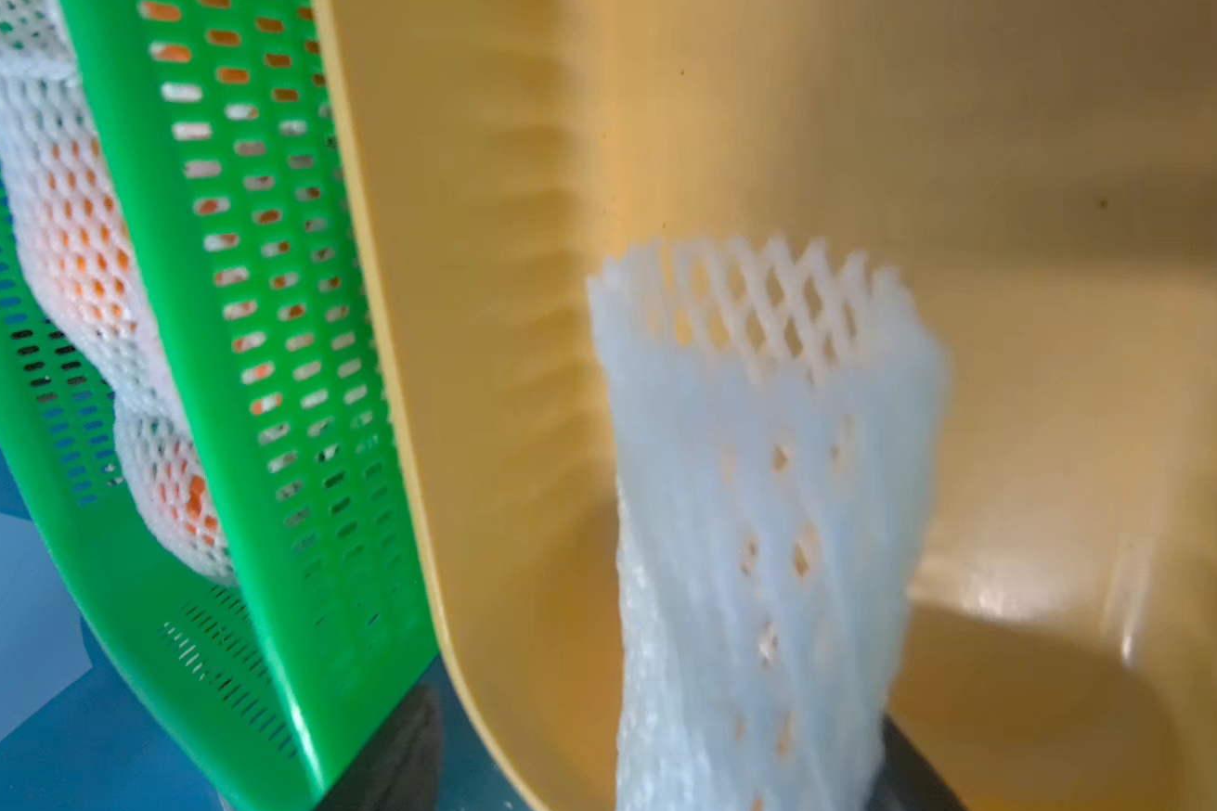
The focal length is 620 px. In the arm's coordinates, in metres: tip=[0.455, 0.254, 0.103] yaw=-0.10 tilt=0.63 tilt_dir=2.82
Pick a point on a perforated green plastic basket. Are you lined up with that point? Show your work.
Perforated green plastic basket: at (317, 485)
Where the gripper would land if it went straight down: (810, 498)
Error right in the picture ≈ -0.090 m
Error up in the picture ≈ 0.008 m
Picture right, in the arm's axes = (cos(yaw), sin(yaw)) = (cos(-0.10), sin(-0.10)) = (0.995, -0.100)
Picture up, in the arm's axes = (-sin(yaw), cos(yaw)) = (0.100, 0.995)
Move = error right · picture right + error up · picture up = -0.090 · (0.995, -0.100) + 0.008 · (0.100, 0.995) = (-0.089, 0.017) m
Goal = tip + move = (0.455, 0.254) + (-0.089, 0.017) = (0.366, 0.271) m
Length of the move = √((-0.089)² + 0.017²) = 0.091 m
Lined up (within 0.02 m)? 0.091 ≥ 0.02, so no
